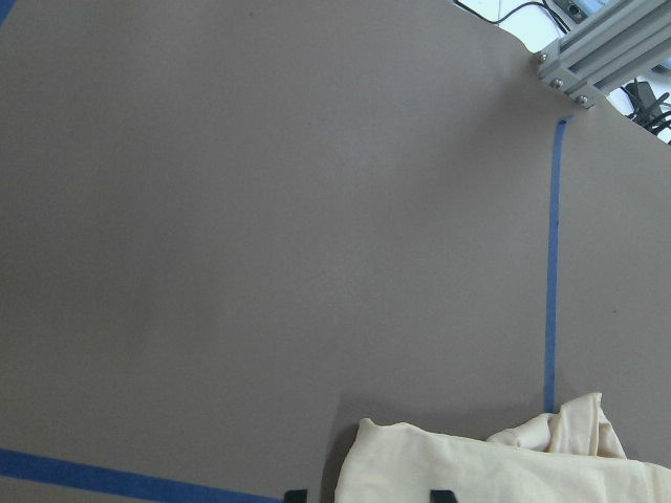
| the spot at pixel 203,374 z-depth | 25.1cm |
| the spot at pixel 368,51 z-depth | 36.3cm |
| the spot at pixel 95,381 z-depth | 22.9cm |
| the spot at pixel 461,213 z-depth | 36.2cm |
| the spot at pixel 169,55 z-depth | 29.0cm |
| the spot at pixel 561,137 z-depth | 44.1cm |
